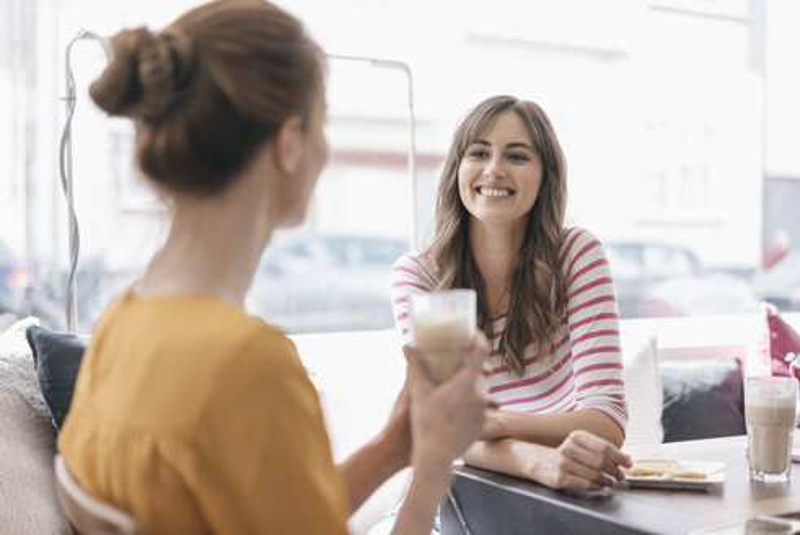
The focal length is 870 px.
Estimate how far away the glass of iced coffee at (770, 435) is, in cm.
145.5
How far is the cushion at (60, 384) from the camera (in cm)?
193.9
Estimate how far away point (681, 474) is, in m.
1.379
